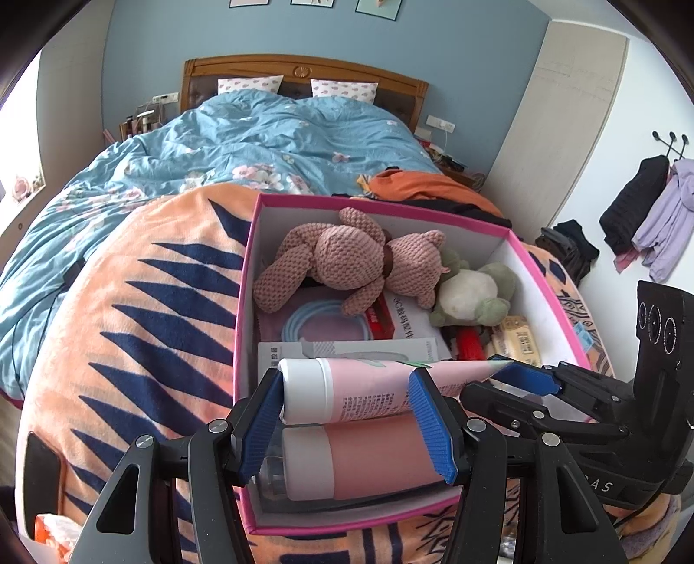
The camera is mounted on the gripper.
nearer the camera? the spot at pixel <514, 493> or the spot at pixel <526, 171> Answer: spot at pixel <514, 493>
What is the distance between the camera and the spot at pixel <339, 191> in cm? Answer: 72.1
So how far is the spot at pixel <514, 493> from the spot at pixel <371, 254> in cm? Answer: 28.5
I want to know how far the spot at pixel <415, 371> is from the spot at pixel <526, 171>. In cm, please. Answer: 226.4
hey which is further back, the spot at pixel <415, 371> or the spot at pixel <371, 254> Answer: spot at pixel <371, 254>
For this image, determine the depth of the spot at pixel <368, 526>. In cm, please. Answer: 8.6
